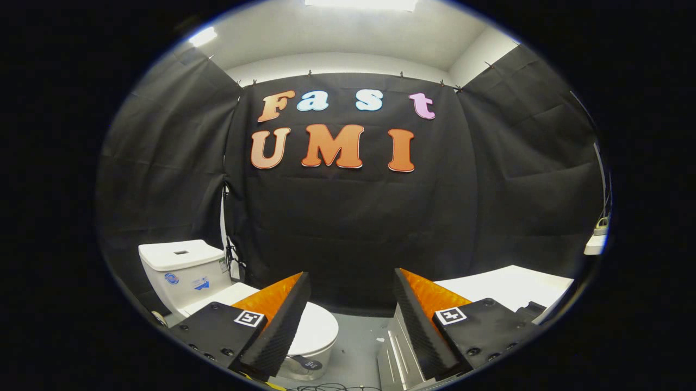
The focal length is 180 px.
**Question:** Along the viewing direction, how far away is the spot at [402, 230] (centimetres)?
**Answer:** 107.6 centimetres or so.

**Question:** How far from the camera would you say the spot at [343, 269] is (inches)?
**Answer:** Roughly 43.5 inches.

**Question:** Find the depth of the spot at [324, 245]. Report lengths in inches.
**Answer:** The camera is 44.0 inches from the spot at [324, 245].

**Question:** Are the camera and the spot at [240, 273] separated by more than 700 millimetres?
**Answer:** yep

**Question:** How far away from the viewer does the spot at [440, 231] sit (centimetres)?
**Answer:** Looks like 106.2 centimetres.

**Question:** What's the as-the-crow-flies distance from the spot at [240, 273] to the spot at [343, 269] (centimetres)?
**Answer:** ~115.7 centimetres

